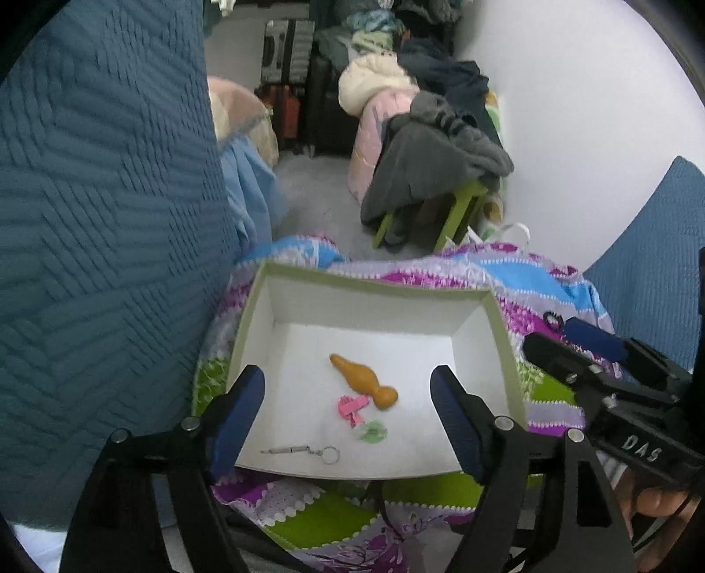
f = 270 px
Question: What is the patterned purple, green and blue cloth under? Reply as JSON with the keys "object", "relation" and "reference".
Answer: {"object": "patterned cloth", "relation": "under", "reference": "white box"}

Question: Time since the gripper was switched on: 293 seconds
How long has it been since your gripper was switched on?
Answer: It has been 293 seconds since my gripper was switched on.

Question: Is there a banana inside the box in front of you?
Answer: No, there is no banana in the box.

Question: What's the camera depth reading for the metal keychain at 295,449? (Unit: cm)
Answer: 24.1

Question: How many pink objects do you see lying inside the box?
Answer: One pink object

